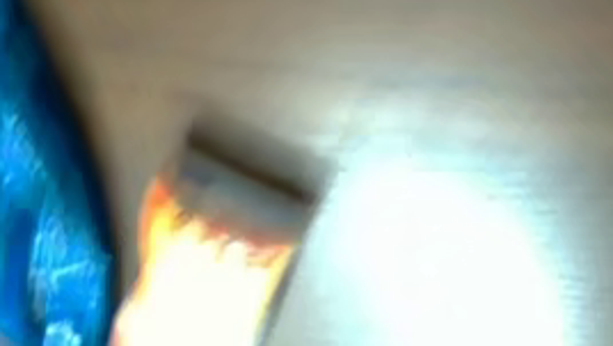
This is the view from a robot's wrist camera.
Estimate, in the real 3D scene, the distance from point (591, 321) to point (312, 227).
~100 mm
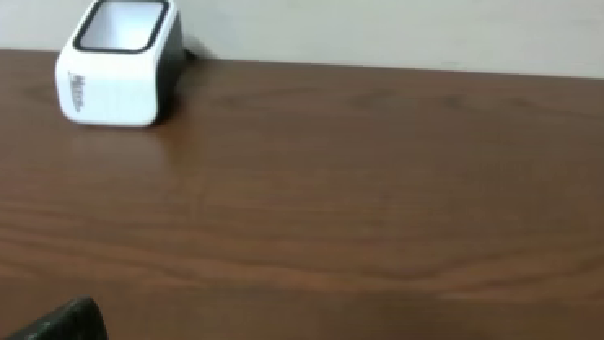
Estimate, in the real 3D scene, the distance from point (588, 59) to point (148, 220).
~487 mm
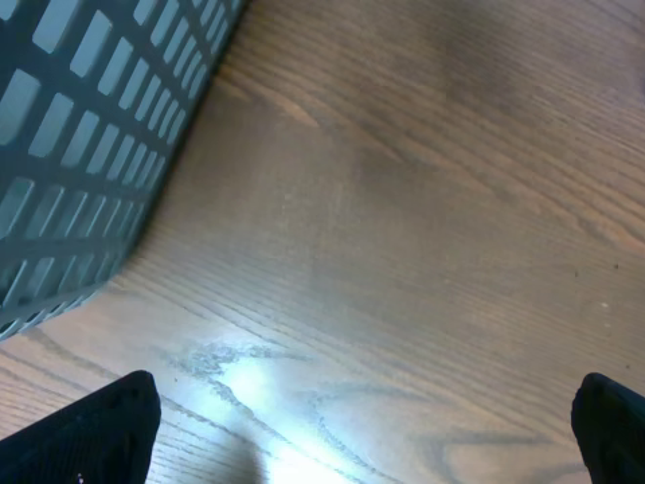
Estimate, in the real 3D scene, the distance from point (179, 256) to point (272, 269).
~76 mm
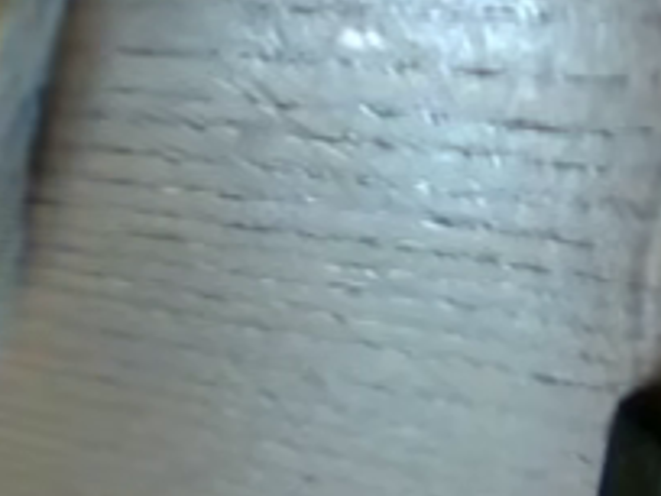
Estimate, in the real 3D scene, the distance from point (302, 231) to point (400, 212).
~9 mm
